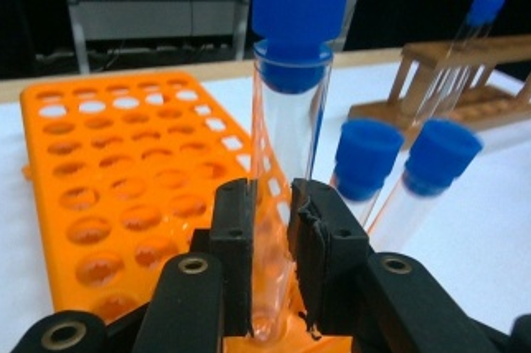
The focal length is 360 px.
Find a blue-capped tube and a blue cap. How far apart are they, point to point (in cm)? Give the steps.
Blue-capped tube: pixel (446, 147), depth ≈ 9.4 cm
Blue cap: pixel (371, 141), depth ≈ 9.0 cm
Offset across the image ≈ 2.1 cm
Depth offset = 9.4 − 9.0 = 0.4 cm
Straight-line distance = √(offset across the image² + depth offset²) = √(2.1² + 0.4²) = 2.1 cm
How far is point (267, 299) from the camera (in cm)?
9.5
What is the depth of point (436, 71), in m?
0.292
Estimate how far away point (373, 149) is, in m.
0.089
